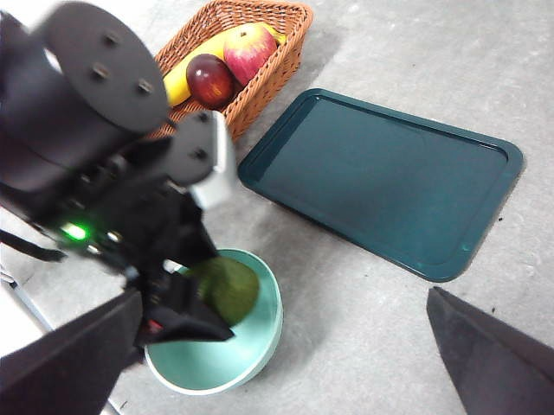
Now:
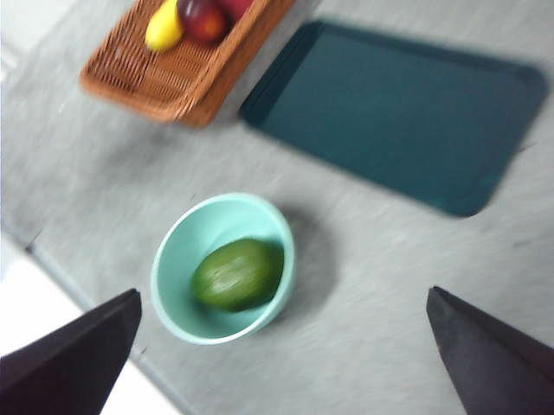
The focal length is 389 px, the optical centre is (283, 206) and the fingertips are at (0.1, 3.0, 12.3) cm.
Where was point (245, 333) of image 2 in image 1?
[228, 386]
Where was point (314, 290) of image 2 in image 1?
[298, 347]
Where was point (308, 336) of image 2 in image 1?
[290, 394]
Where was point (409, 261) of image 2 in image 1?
[390, 322]
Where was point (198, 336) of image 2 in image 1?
[184, 388]
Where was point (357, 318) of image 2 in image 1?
[338, 377]
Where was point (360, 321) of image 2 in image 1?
[341, 380]
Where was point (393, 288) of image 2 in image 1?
[374, 348]
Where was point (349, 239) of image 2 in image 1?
[334, 297]
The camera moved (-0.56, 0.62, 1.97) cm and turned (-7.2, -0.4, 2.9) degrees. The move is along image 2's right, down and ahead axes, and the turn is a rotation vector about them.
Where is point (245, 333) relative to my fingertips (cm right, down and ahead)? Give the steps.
Match in image 1: (228, 386)
Lens distortion: small
Corrected for the turn = (228, 386) rotated by (7.2, 0.4, -2.9) degrees = (241, 332)
Disparity in x = 241 - 245 = -4 px, too small to triangulate
Depth ~ 27.1 cm
Right of the camera = (x - centre x) * depth / focal length = (245 - 283) * 27.1 / 389 = -2.6 cm
Down from the camera = (y - centre y) * depth / focal length = (333 - 206) * 27.1 / 389 = 8.8 cm
Offset = (right, down, depth) - fingertips = (-2.6, 8.8, 27.1) - (0.1, 3.0, 12.3) = (-2.7, 5.8, 14.8) cm
Between the fingers? no
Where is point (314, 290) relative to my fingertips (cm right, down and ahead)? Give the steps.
Match in image 1: (298, 347)
Lens distortion: small
Corrected for the turn = (298, 347) rotated by (7.2, 0.4, -2.9) degrees = (306, 293)
Disparity in x = 306 - 314 = -8 px, too small to triangulate
Depth ~ 32.8 cm
Right of the camera = (x - centre x) * depth / focal length = (314 - 283) * 32.8 / 389 = 2.6 cm
Down from the camera = (y - centre y) * depth / focal length = (290 - 206) * 32.8 / 389 = 7.1 cm
Offset = (right, down, depth) - fingertips = (2.6, 7.1, 32.8) - (0.1, 3.0, 12.3) = (2.5, 4.1, 20.5) cm
Between the fingers? no
